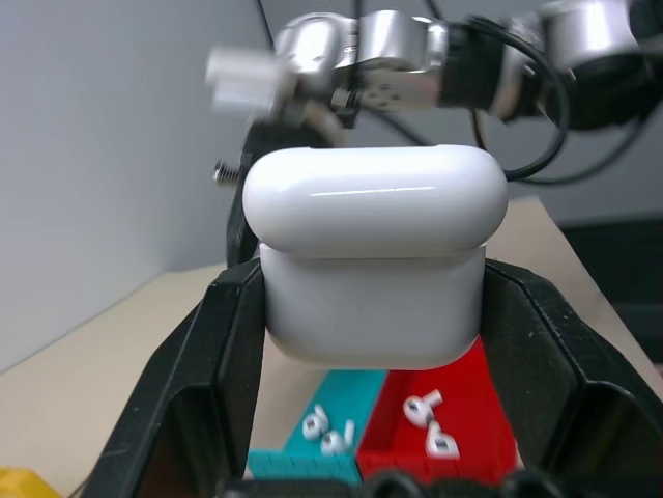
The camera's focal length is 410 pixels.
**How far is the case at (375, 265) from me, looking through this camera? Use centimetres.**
about 8.4 cm

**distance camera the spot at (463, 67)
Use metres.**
about 0.279 m

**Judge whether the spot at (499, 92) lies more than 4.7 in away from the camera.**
yes

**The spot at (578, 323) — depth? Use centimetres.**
about 6.7 cm

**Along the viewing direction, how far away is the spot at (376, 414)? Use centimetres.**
about 24.1 cm

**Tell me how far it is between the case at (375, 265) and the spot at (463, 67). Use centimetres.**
about 24.8 cm

